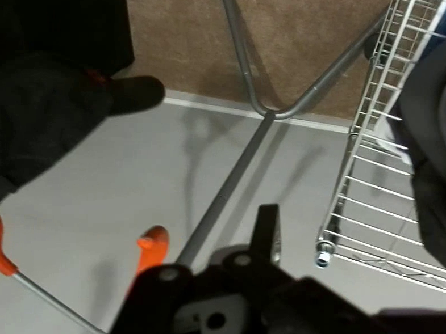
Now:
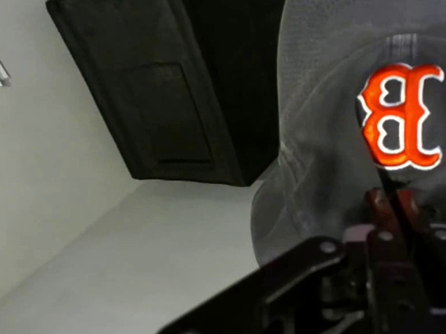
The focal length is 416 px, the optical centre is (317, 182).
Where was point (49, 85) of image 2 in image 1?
out of view
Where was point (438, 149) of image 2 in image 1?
out of view
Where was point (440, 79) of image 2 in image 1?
out of view
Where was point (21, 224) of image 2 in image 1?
out of view
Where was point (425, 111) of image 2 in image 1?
out of view
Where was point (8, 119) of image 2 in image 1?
out of view
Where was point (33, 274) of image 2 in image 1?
out of view
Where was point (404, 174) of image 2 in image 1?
moved
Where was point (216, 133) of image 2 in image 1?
out of view
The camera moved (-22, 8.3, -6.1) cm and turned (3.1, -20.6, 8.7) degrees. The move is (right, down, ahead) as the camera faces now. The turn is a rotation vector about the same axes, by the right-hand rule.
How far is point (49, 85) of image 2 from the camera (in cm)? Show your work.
Same point in image 1: out of view, so can't triangulate
Depth ≈ 128.3 cm
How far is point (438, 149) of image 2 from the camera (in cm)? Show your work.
Same point in image 1: out of view, so can't triangulate
Depth ≈ 17.1 cm
